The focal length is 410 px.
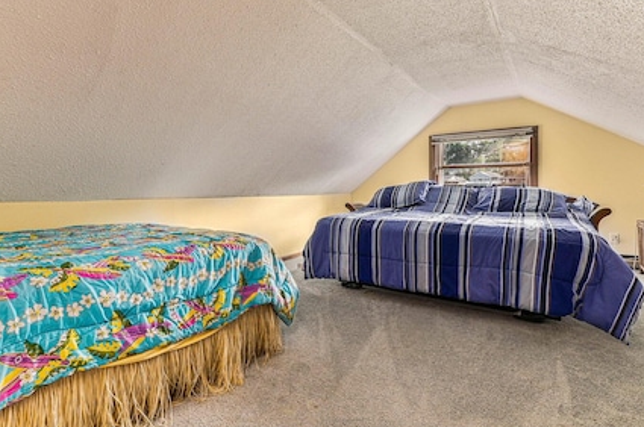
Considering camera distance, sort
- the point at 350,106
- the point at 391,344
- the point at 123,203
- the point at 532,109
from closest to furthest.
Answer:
the point at 391,344 → the point at 123,203 → the point at 350,106 → the point at 532,109

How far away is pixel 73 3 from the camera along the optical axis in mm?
1566

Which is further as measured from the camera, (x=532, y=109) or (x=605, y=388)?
(x=532, y=109)

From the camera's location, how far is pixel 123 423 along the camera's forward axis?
141cm

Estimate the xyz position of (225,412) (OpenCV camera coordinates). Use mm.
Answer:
(-388, 774, 1597)

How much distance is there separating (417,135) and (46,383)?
5.01m

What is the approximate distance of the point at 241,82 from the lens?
2.57 m

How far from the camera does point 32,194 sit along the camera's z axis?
2.43 meters

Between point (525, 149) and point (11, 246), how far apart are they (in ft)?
16.5

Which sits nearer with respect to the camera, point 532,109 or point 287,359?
point 287,359

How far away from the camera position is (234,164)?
346 cm

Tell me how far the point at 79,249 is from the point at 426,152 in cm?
455

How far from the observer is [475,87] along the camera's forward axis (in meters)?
4.29

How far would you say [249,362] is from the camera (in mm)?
2030

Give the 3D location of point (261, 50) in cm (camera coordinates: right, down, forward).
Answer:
(-38, -101, 242)

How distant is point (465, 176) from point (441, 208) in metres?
1.35

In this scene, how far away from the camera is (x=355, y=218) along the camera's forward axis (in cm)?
344

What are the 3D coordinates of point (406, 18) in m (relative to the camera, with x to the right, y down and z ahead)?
(0.51, -1.20, 2.51)

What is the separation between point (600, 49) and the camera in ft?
7.34

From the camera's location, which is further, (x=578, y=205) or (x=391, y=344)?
(x=578, y=205)

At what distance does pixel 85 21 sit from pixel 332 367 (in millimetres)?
1979

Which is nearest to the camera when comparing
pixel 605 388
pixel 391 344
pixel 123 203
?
pixel 605 388

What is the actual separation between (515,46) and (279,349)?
8.28ft
